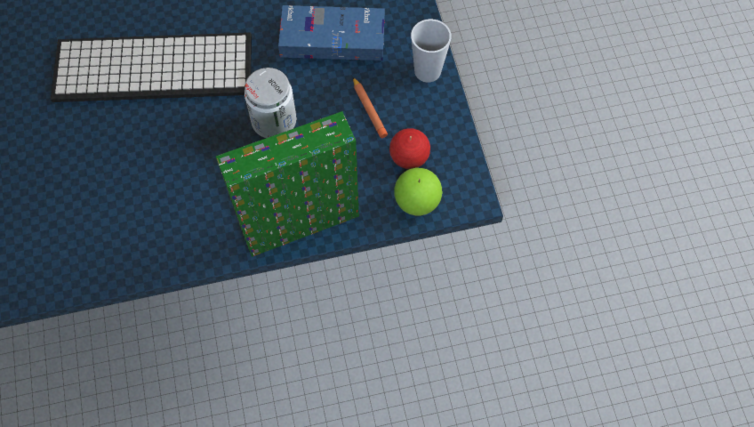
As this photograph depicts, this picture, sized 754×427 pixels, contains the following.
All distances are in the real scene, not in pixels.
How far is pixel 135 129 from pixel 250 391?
2.311 ft

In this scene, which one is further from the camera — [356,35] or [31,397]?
[31,397]

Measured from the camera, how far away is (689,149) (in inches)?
88.24

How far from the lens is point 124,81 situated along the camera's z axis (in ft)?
5.229

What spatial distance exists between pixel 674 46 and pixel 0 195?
5.679 feet

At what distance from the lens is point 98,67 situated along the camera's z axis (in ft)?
5.270

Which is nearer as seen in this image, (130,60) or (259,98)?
(259,98)

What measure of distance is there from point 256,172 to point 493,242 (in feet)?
3.324

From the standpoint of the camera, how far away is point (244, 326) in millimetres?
2048

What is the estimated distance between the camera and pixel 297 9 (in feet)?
5.365

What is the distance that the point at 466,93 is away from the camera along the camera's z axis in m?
2.309

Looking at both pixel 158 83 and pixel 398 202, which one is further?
pixel 158 83

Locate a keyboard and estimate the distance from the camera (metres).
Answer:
[151, 67], 1.610 metres

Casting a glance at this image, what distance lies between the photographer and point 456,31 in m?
2.389

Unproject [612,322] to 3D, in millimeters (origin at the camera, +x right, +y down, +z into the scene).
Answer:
(548, 254, 2054)

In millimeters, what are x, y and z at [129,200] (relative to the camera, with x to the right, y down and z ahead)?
(-426, -22, 1515)

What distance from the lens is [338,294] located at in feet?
6.830

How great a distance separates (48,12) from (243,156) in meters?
0.680
